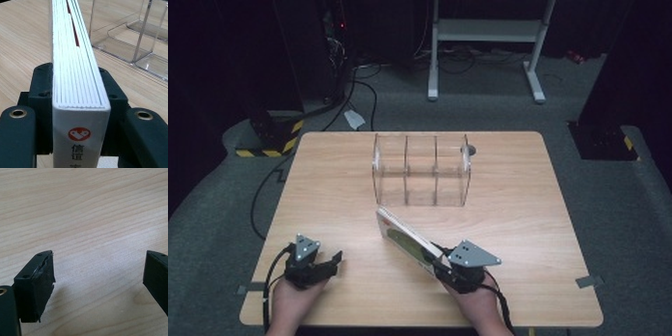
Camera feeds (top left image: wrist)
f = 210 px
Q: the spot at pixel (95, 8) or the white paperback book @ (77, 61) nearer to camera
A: The white paperback book @ (77, 61), it seems.
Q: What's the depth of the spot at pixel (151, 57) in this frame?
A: It's about 31.7 centimetres away.
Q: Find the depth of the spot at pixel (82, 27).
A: It's roughly 11.4 centimetres from the lens.
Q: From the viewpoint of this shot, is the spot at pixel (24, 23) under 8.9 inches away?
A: nope
